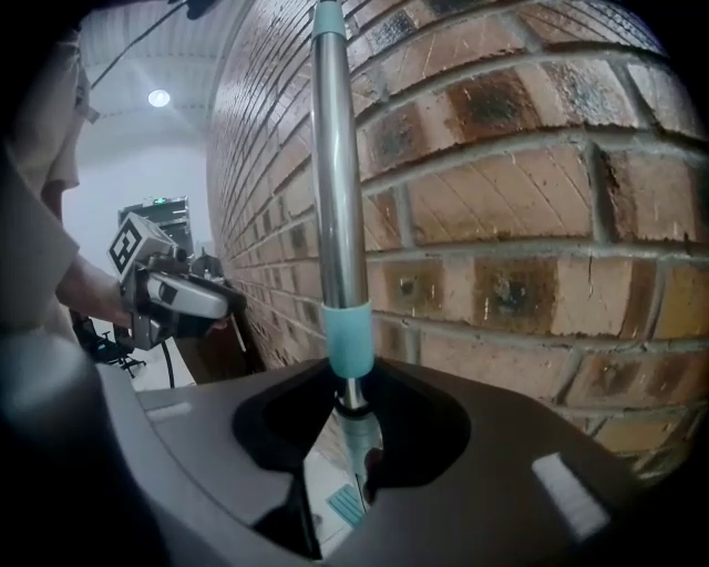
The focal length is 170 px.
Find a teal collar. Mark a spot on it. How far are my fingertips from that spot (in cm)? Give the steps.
Where the fingertips would meet: pixel (345, 356), depth ≈ 10.7 cm
Teal collar: pixel (346, 339), depth ≈ 8.1 cm
Forward = object depth - fingertip depth = 8.1 - 10.7 = -2.6 cm
Right of the fingertips ≈ 0.2 cm
Down from the fingertips ≈ -2.2 cm
Straight-line distance = √(forward² + right² + down²) = √((-2.6)² + 0.2² + (-2.2)²) = 3.4 cm
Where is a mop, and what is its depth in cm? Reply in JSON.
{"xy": [337, 165], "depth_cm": 6.7}
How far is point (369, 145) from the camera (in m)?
0.121
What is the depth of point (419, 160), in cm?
9.9
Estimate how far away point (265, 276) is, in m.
0.409
